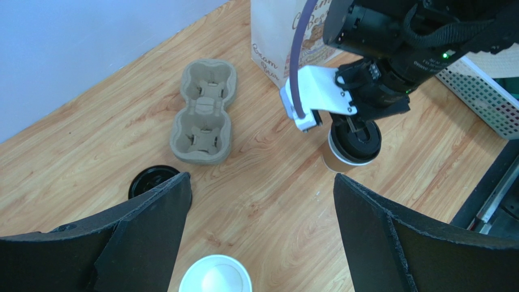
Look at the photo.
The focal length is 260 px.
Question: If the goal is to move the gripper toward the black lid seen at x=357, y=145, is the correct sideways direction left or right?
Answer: Right.

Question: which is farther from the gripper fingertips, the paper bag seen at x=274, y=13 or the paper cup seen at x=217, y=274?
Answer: The paper bag.

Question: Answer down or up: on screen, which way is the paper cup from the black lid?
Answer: Down.

